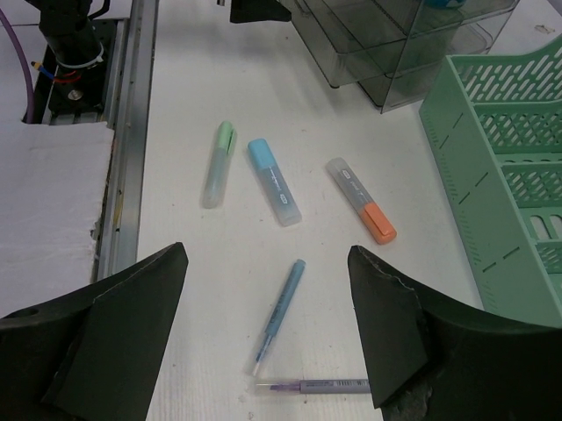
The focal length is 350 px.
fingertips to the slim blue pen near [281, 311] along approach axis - 5.5 centimeters
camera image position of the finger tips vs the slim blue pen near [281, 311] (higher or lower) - higher
